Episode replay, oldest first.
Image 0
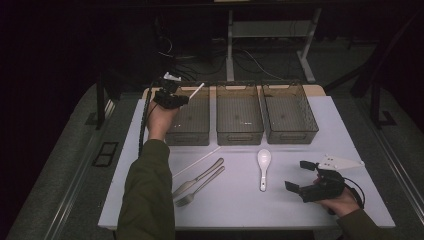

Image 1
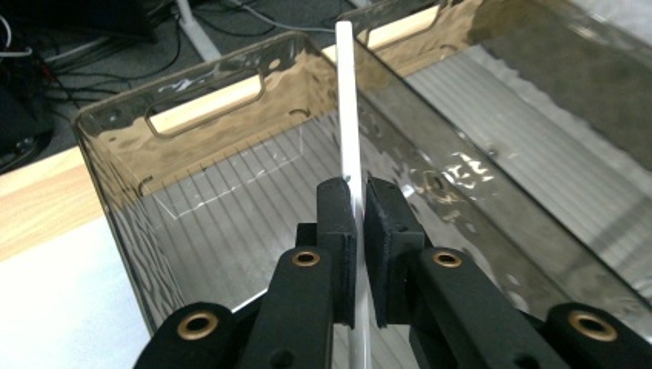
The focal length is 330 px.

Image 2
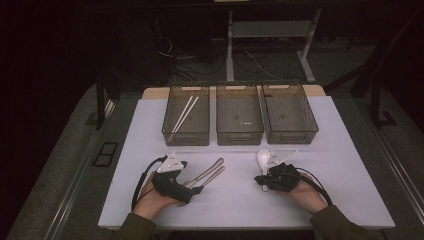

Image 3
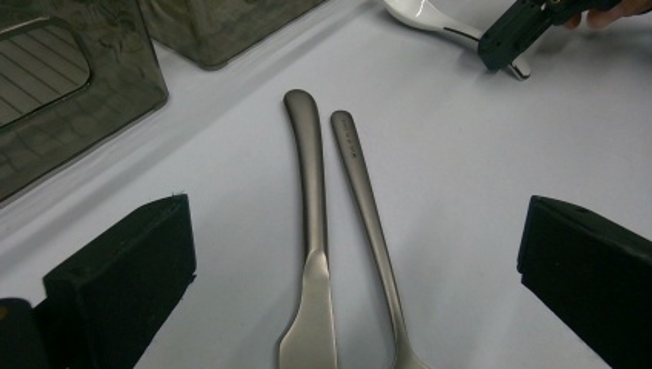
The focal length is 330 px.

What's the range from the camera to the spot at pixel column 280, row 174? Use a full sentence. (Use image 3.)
The distance between the lens and the spot at pixel column 280, row 174 is 17.0 centimetres.
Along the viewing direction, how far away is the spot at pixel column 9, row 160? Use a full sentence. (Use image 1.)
The spot at pixel column 9, row 160 sits 103.8 centimetres from the camera.
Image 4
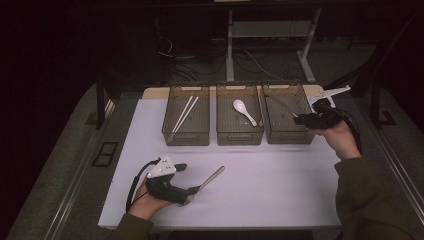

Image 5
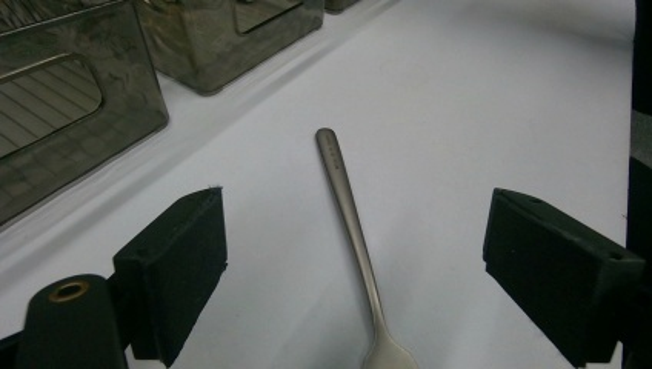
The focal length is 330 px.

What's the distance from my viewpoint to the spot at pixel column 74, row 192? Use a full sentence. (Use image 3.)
The photo places the spot at pixel column 74, row 192 at a depth of 15.4 centimetres.
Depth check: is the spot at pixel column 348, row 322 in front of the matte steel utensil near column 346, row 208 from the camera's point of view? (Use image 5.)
Yes
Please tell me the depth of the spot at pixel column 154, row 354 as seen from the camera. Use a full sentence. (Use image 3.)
The spot at pixel column 154, row 354 appears at a camera distance of 11.9 centimetres.
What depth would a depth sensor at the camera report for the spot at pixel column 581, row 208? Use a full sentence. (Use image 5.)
The distance between the lens and the spot at pixel column 581, row 208 is 19.8 centimetres.
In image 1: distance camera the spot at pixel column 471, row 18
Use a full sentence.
Seen from the camera, the spot at pixel column 471, row 18 lies at a depth of 32.9 centimetres.
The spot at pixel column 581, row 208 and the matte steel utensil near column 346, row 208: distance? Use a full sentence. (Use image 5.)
The straight-line distance between the spot at pixel column 581, row 208 and the matte steel utensil near column 346, row 208 is 14.3 centimetres.
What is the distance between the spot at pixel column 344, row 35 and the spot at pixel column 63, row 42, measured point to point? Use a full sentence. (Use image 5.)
Measured point to point, the spot at pixel column 344, row 35 and the spot at pixel column 63, row 42 are 22.2 centimetres apart.
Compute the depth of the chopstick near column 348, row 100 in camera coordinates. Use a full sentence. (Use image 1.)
Relative to the camera, the chopstick near column 348, row 100 sits at a depth of 12.6 centimetres.
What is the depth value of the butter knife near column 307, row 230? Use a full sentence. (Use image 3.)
The estimated depth of the butter knife near column 307, row 230 from the camera is 15.0 centimetres.
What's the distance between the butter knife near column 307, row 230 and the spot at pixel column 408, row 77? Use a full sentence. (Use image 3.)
A string stretched from the butter knife near column 307, row 230 to the spot at pixel column 408, row 77 would measure 13.6 centimetres.
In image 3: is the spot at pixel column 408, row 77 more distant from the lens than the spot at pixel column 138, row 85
Yes
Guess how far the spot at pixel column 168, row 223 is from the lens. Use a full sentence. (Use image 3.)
The camera sees the spot at pixel column 168, row 223 at a depth of 7.6 centimetres.
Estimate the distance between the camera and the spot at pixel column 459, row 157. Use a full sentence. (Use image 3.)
Along the camera's viewing axis, the spot at pixel column 459, row 157 is 18.8 centimetres out.
